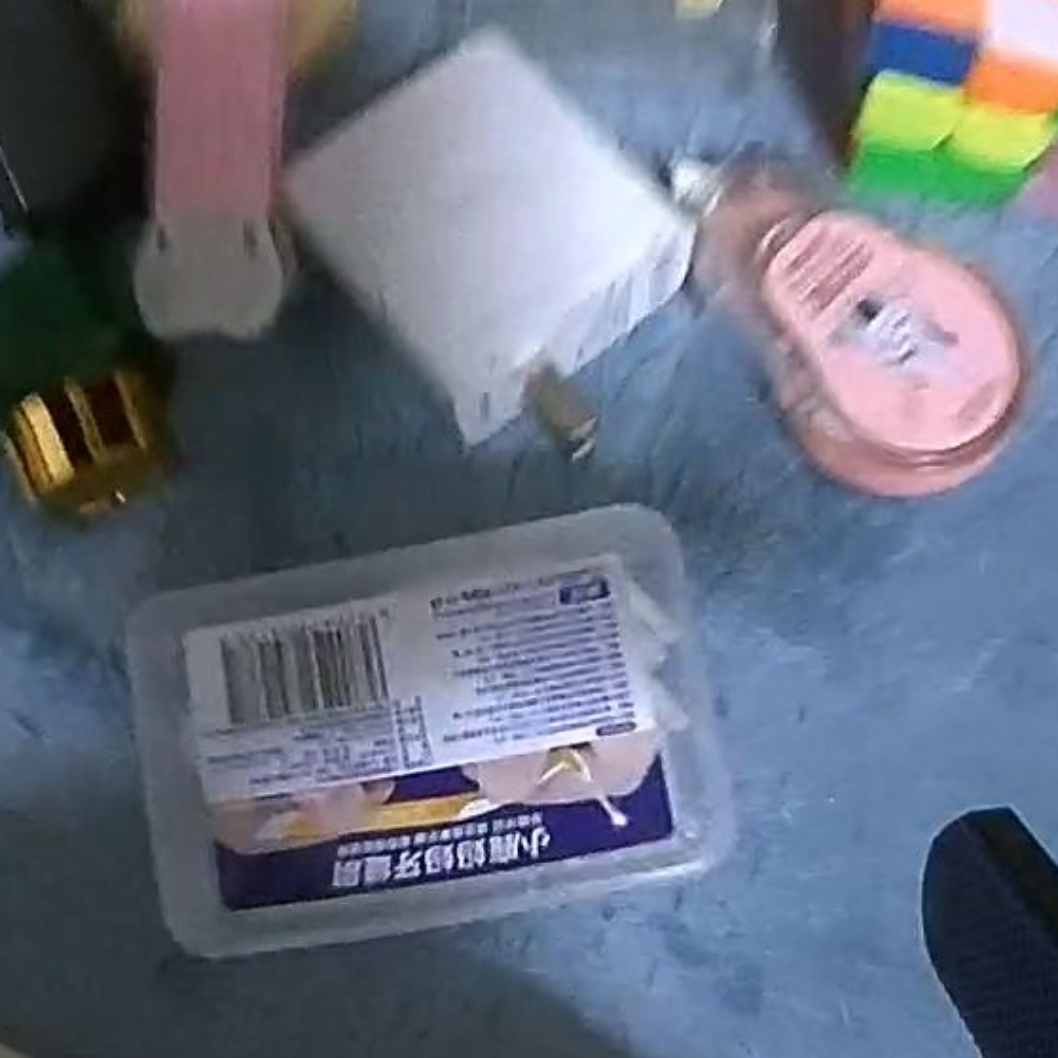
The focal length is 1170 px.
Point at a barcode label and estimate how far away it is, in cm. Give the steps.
Location: (317, 668)
Edges: (222, 680), (386, 660)
Size in pixels = √((386 - 222)² + (680 - 660)²) = 165 px
Real size ≈ 2.5 cm
Depth = focal length · real size / size in pixels = 1170 · 2.5 / 165 = 17.7 cm
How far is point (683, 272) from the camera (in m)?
0.21
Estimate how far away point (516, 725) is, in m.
0.17
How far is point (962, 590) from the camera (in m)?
0.20
